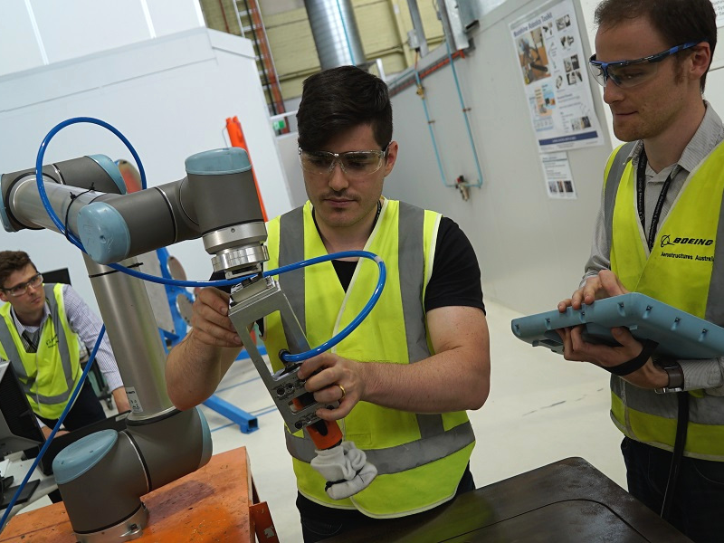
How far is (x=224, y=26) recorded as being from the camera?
860cm

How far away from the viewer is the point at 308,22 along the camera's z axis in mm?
8840

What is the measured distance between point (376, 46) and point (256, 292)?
8.46 metres

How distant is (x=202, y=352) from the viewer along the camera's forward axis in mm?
1129

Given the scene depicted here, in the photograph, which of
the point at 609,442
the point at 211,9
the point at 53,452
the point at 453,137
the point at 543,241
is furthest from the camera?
the point at 211,9

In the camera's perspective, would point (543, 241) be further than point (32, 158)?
No

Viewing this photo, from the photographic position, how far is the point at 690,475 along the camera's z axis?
1.19 metres

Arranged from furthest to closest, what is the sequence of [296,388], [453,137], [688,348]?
[453,137]
[688,348]
[296,388]

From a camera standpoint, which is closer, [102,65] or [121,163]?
[121,163]

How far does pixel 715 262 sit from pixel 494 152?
3169 millimetres

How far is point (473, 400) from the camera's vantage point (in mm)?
1137

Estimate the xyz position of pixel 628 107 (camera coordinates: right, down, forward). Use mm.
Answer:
(479, -295, 1178)

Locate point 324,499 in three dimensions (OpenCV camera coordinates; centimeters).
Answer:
(-7, 41, 119)

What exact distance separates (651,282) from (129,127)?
4766 millimetres

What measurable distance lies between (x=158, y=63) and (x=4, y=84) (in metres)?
1.16

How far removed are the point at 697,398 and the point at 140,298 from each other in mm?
1056

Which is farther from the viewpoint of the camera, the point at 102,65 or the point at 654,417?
the point at 102,65

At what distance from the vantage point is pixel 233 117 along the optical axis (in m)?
5.11

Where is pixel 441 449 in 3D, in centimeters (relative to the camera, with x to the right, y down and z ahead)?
(14, 31, 115)

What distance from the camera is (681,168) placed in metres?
1.18

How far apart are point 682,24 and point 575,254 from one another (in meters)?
2.47

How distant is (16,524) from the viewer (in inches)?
61.6

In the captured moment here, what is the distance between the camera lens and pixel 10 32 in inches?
202
